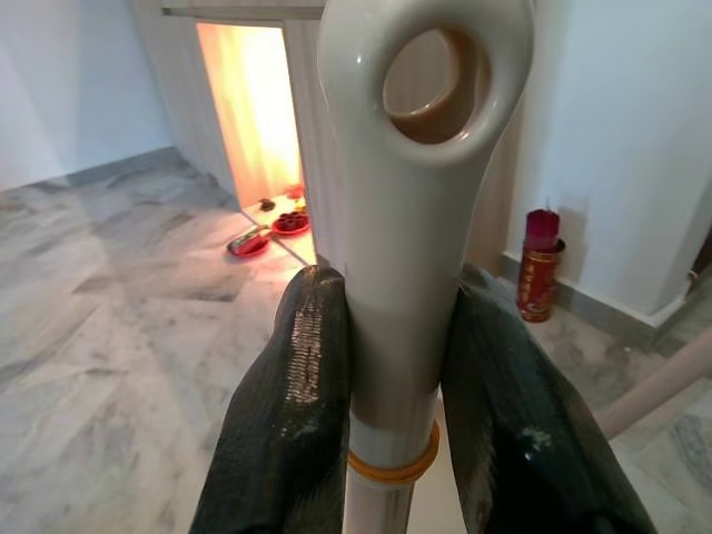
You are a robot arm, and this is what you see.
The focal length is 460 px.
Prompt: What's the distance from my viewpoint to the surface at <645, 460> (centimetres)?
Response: Around 90.1 cm.

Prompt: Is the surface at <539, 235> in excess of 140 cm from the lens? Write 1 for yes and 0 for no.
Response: 0

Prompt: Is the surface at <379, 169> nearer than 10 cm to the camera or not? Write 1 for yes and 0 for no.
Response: 1

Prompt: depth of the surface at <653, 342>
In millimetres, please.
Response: About 1103 mm from the camera.

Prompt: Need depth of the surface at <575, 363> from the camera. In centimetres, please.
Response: That's 109.6 cm.

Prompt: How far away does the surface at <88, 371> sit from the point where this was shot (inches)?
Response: The depth is 47.5 in.

